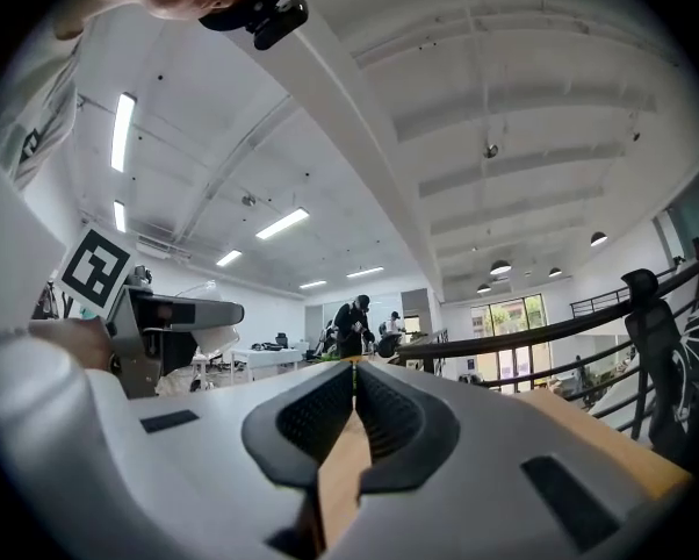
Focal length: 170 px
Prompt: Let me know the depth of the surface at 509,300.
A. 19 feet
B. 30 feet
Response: A

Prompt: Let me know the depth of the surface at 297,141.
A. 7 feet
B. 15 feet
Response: A

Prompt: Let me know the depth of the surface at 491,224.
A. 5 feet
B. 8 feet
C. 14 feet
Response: C

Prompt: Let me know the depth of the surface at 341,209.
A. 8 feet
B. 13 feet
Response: B

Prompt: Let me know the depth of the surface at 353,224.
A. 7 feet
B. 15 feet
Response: B

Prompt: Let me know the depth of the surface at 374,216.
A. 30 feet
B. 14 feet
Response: B

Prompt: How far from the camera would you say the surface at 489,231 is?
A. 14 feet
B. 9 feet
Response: A

